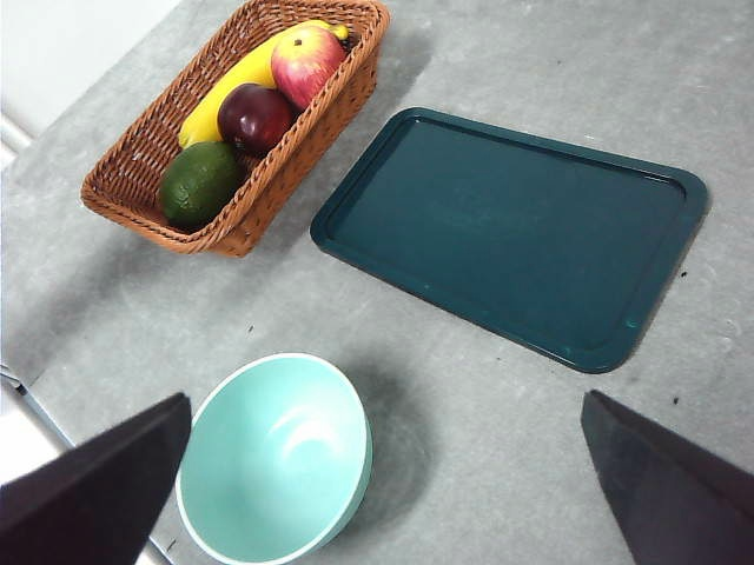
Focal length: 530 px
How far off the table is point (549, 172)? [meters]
0.000 meters
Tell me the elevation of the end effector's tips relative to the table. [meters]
0.216 meters
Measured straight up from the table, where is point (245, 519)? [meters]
0.026 meters
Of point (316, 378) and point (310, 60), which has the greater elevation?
Point (310, 60)
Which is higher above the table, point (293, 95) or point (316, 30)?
Point (316, 30)
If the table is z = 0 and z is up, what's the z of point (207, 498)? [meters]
0.041 meters
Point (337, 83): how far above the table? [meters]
0.062 meters
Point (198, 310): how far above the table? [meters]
0.000 meters
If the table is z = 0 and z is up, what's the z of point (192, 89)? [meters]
0.048 meters
